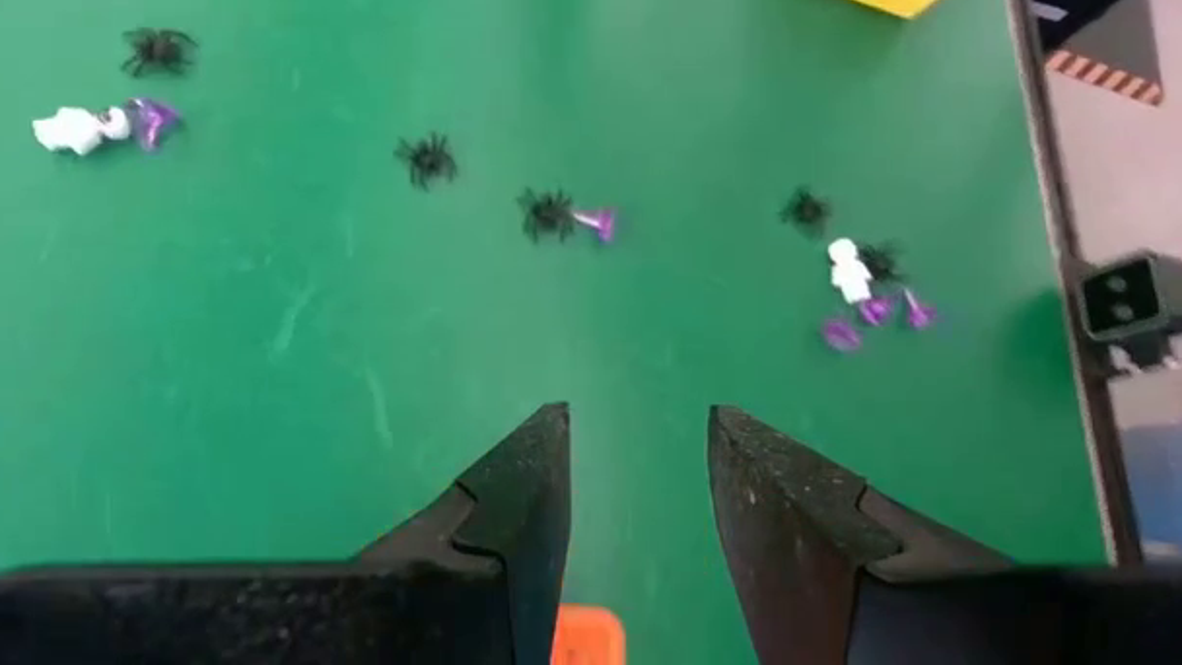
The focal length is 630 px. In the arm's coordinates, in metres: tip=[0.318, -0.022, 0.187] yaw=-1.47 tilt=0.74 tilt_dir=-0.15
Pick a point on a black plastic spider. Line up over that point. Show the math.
Black plastic spider: pixel (162, 45)
Going straight down, the gripper lands at: (517, 512)
Gap right in the image ≈ -0.190 m
Gap up in the image ≈ 0.223 m
Image right, in the arm's axes = (cos(yaw), sin(yaw)) = (cos(-1.47), sin(-1.47)) = (0.101, -0.995)
Image up, in the arm's axes = (-sin(yaw), cos(yaw)) = (0.995, 0.101)
Move = gap right * image right + gap up * image up = -0.190 * (0.101, -0.995) + 0.223 * (0.995, 0.101) = (0.203, 0.212) m
New position = tip + move = (0.318, -0.022) + (0.203, 0.212) = (0.521, 0.190) m
Distance to move = sqrt(0.203^2 + 0.212^2) = 0.294 m
Lined up before the move (within 0.02 m)? 0.294 >= 0.02, so no
